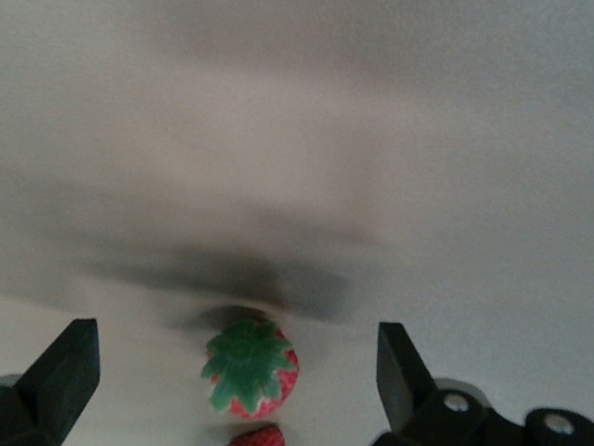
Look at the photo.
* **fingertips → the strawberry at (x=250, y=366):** 1.4 centimeters
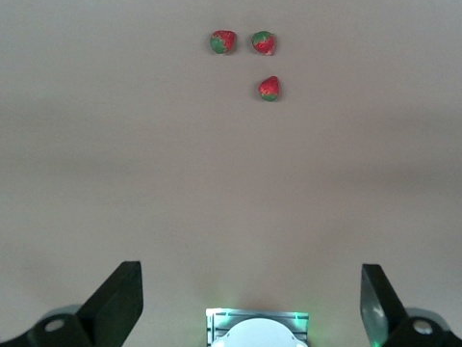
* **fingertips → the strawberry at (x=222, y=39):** 42.6 centimeters
